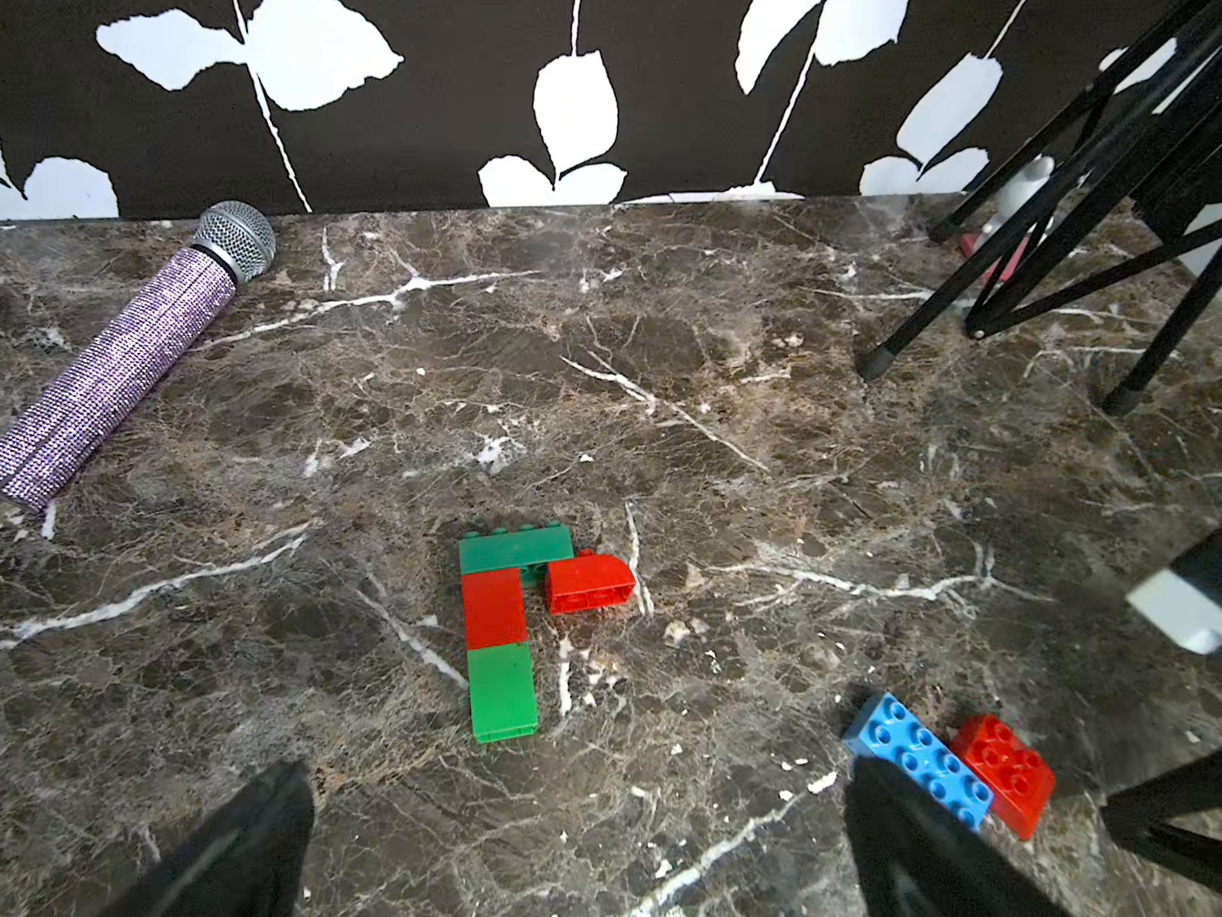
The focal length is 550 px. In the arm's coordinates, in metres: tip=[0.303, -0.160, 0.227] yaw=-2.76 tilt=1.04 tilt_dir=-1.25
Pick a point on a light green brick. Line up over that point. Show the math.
Light green brick: pixel (504, 690)
Where the gripper would land: (523, 826)
Gap right in the image: about -0.013 m
Gap up in the image: about 0.053 m
Image right, in the arm's axes = (cos(yaw), sin(yaw)) = (cos(-2.76), sin(-2.76)) = (-0.928, -0.372)
Image up, in the arm's axes = (-sin(yaw), cos(yaw)) = (0.372, -0.928)
Move = gap right * image right + gap up * image up = -0.013 * (-0.928, -0.372) + 0.053 * (0.372, -0.928) = (0.032, -0.044) m
Target = tip + move = (0.303, -0.160) + (0.032, -0.044) = (0.335, -0.204) m
Distance to move = sqrt(0.032^2 + (-0.044)^2) = 0.054 m
Lined up before moving (within 0.02 m)? 0.054 >= 0.02, so no
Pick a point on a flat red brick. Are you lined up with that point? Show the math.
Flat red brick: pixel (494, 608)
Where the gripper would land: (523, 826)
Gap right in the image: about -0.021 m
Gap up in the image: about 0.091 m
Image right, in the arm's axes = (cos(yaw), sin(yaw)) = (cos(-2.76), sin(-2.76)) = (-0.928, -0.372)
Image up, in the arm's axes = (-sin(yaw), cos(yaw)) = (0.372, -0.928)
Move = gap right * image right + gap up * image up = -0.021 * (-0.928, -0.372) + 0.091 * (0.372, -0.928) = (0.053, -0.077) m
Target = tip + move = (0.303, -0.160) + (0.053, -0.077) = (0.356, -0.237) m
Distance to move = sqrt(0.053^2 + (-0.077)^2) = 0.093 m
Lined up (within 0.02 m)? 0.093 >= 0.02, so no
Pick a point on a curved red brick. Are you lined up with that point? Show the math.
Curved red brick: pixel (590, 581)
Where the gripper would land: (523, 826)
Gap right in the image: about 0.031 m
Gap up in the image: about 0.106 m
Image right, in the arm's axes = (cos(yaw), sin(yaw)) = (cos(-2.76), sin(-2.76)) = (-0.928, -0.372)
Image up, in the arm's axes = (-sin(yaw), cos(yaw)) = (0.372, -0.928)
Move = gap right * image right + gap up * image up = 0.031 * (-0.928, -0.372) + 0.106 * (0.372, -0.928) = (0.011, -0.110) m
Target = tip + move = (0.303, -0.160) + (0.011, -0.110) = (0.314, -0.270) m
Distance to move = sqrt(0.011^2 + (-0.110)^2) = 0.111 m
Lined up (within 0.02 m)? 0.111 >= 0.02, so no
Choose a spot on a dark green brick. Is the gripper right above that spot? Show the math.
Dark green brick: pixel (516, 551)
Where the gripper would land: (523, 826)
Gap right in the image: about -0.010 m
Gap up in the image: about 0.122 m
Image right, in the arm's axes = (cos(yaw), sin(yaw)) = (cos(-2.76), sin(-2.76)) = (-0.928, -0.372)
Image up, in the arm's axes = (-sin(yaw), cos(yaw)) = (0.372, -0.928)
Move = gap right * image right + gap up * image up = -0.010 * (-0.928, -0.372) + 0.122 * (0.372, -0.928) = (0.055, -0.109) m
Target = tip + move = (0.303, -0.160) + (0.055, -0.109) = (0.358, -0.269) m
Distance to move = sqrt(0.055^2 + (-0.109)^2) = 0.122 m
Lined up (within 0.02 m)? 0.122 >= 0.02, so no
